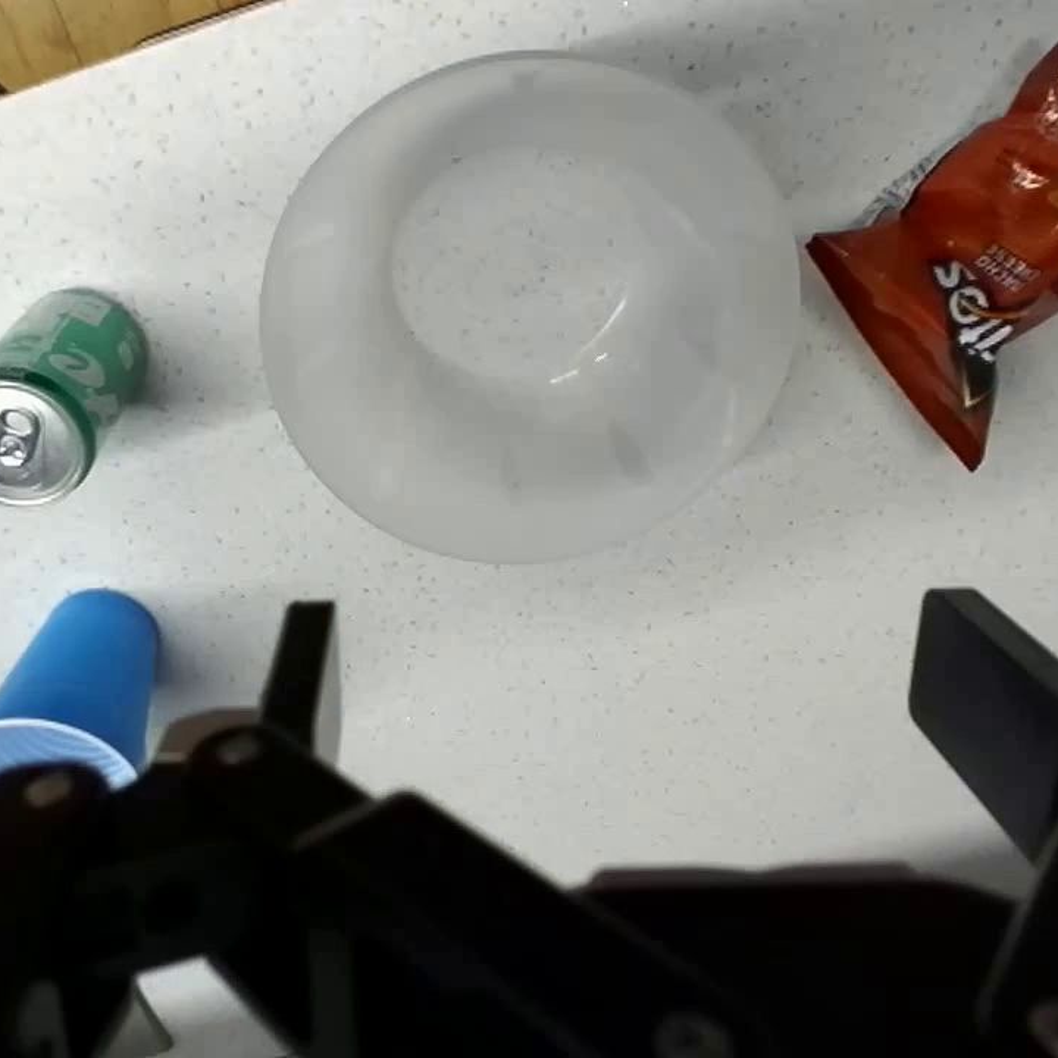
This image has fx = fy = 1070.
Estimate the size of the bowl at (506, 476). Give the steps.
True size ≈ 20.3 cm
Edges: (451, 555), (607, 65)
Apparent size = √((607 − 451)² + (555 − 65)²) = 514 px
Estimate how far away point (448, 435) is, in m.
0.496
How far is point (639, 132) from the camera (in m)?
0.434
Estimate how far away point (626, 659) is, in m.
0.593
